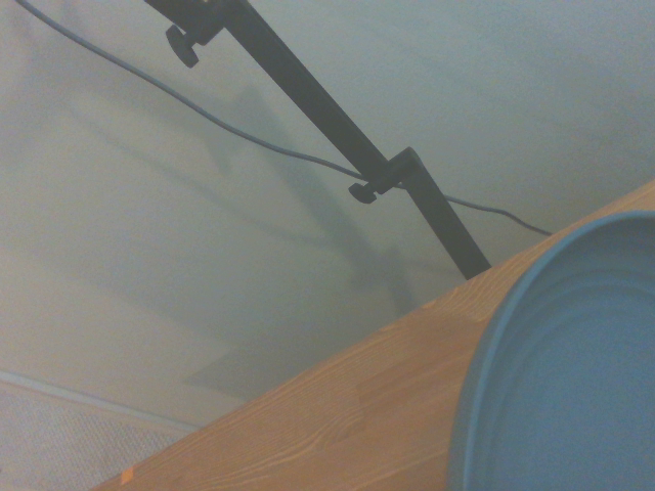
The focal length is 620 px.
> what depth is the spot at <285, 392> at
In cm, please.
63.5 cm.
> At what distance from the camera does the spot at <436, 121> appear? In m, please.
0.794 m.
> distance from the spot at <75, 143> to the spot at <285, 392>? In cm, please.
38.6 cm.
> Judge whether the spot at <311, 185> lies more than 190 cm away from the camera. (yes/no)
No.
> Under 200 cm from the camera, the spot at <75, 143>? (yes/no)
Yes.
